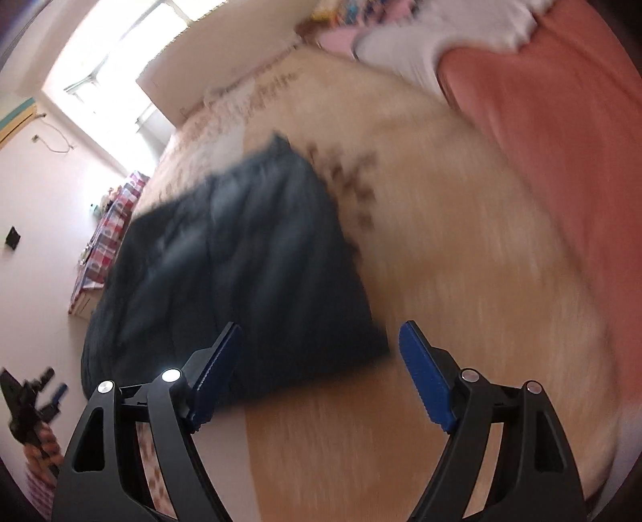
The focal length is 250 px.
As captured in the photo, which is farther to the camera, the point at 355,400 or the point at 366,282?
the point at 366,282

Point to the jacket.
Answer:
(241,257)

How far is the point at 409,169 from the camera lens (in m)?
0.240

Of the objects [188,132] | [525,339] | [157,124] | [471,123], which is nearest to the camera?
[525,339]

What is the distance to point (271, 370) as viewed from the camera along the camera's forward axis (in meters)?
0.181

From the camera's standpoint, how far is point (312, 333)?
0.590ft

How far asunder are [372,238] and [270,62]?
1374 mm

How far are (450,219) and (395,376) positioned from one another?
0.454 ft

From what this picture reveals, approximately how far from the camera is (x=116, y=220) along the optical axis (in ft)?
4.455

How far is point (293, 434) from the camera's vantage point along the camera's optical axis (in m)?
0.172

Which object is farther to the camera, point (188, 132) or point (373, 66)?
point (188, 132)

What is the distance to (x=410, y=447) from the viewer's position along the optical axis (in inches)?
5.13

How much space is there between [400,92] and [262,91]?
588mm

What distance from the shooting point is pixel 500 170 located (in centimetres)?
18.5

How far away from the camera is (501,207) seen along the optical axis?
17.2 centimetres

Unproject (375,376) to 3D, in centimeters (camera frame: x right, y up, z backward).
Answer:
(4.2, -8.4, -16.8)

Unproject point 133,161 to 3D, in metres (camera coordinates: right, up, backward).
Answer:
(-2.242, 1.247, -2.199)

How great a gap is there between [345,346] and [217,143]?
0.663 meters
